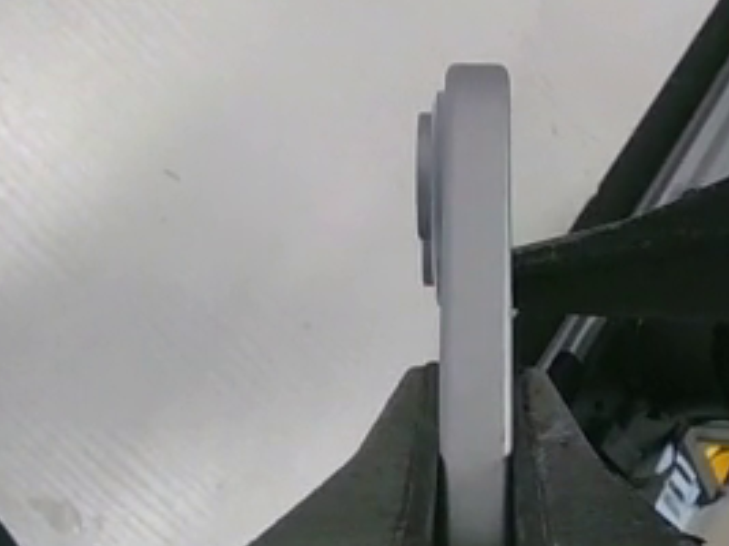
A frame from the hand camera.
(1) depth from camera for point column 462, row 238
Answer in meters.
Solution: 0.117 m
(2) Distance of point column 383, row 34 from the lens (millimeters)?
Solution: 482 mm
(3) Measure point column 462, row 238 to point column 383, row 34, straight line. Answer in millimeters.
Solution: 379 mm
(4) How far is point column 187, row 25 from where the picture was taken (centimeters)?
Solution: 43.0 cm
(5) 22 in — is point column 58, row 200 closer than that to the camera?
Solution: Yep
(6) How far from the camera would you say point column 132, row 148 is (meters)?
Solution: 0.415 m
